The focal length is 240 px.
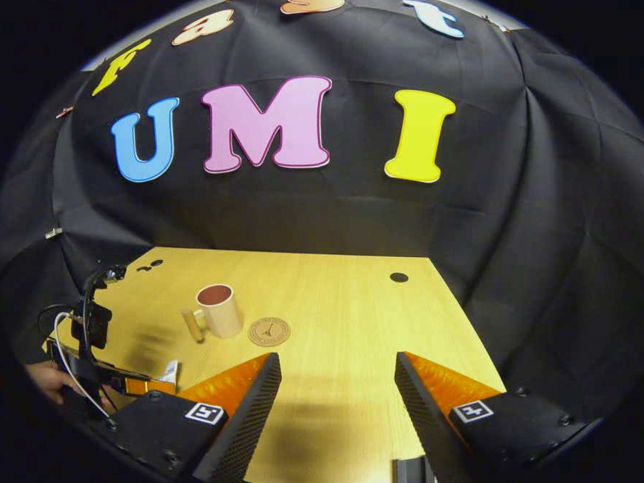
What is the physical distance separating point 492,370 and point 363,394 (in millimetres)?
248

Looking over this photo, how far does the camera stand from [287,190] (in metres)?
0.649

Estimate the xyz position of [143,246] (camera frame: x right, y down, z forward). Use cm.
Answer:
(-77.4, 1.0, 79.2)

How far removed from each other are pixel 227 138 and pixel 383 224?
543 millimetres

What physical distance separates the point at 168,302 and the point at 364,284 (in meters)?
0.536

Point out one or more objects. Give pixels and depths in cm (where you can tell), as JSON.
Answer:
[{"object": "cup", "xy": [219, 311], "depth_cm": 38.2}, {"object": "black bracket", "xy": [411, 473]}]

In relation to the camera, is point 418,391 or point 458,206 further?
point 458,206

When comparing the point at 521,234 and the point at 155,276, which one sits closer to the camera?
the point at 521,234

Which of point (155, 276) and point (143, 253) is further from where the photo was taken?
point (143, 253)

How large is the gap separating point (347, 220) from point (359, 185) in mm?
128

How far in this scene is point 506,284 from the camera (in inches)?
22.12

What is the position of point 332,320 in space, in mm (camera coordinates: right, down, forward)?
(22, 187, 461)

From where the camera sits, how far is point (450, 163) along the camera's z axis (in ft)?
1.837

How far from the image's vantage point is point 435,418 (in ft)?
0.196

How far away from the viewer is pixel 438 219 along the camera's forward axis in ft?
2.193

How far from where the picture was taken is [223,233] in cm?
74.8

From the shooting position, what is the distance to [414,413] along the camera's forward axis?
0.267 feet

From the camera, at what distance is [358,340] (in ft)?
1.315
